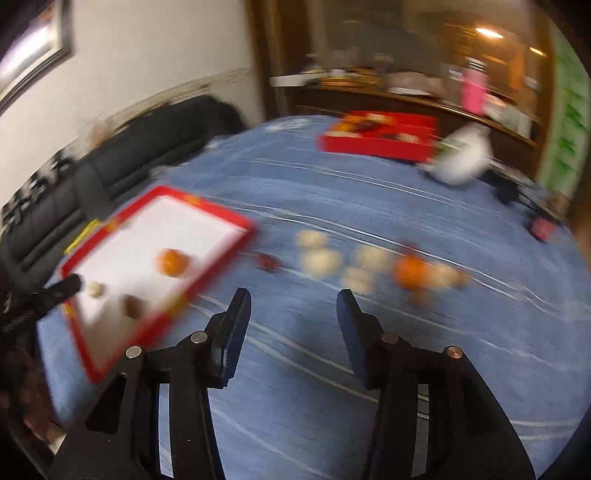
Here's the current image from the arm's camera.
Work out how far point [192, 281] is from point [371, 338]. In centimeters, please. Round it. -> 19 centimeters
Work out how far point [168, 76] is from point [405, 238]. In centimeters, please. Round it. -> 155 centimeters
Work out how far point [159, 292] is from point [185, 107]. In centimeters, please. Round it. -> 123 centimeters
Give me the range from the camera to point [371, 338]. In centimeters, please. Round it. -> 8 centimeters
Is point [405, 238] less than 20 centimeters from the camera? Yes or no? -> no
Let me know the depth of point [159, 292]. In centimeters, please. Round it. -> 22 centimeters
